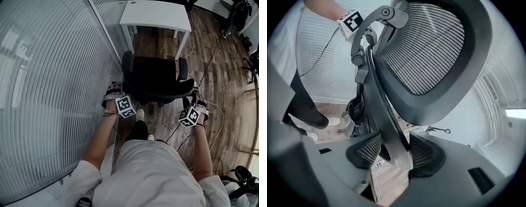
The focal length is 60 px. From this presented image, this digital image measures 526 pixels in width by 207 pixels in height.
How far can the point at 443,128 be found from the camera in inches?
66.68

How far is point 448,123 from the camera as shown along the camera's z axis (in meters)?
1.645

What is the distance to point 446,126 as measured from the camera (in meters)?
1.660
